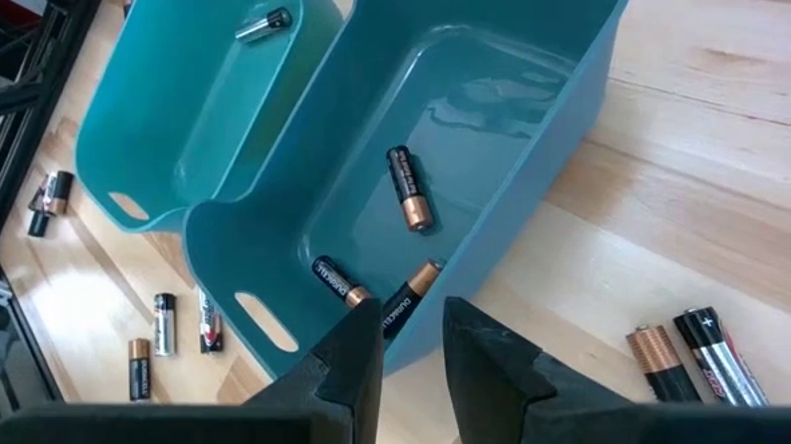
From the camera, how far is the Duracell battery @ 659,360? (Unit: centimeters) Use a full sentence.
The distance between the camera and the Duracell battery @ 659,360 comes out to 16.6 centimetres.
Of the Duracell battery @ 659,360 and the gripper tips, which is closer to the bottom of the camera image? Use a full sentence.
The Duracell battery @ 659,360 is nearer the bottom of the camera image than the gripper tips.
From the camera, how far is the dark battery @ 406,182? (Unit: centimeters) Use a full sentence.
The distance between the camera and the dark battery @ 406,182 comes out to 23.7 centimetres.
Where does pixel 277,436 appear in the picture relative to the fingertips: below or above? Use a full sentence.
In the picture, pixel 277,436 is below the fingertips.
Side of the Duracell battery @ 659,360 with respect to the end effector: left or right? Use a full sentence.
Relative to my fingers, the Duracell battery @ 659,360 is on my right.
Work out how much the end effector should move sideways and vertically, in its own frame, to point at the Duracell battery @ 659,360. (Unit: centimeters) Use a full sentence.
To line the gripper up with the Duracell battery @ 659,360 in its own frame, it should move 10.3 centimetres right and 4.5 centimetres down.
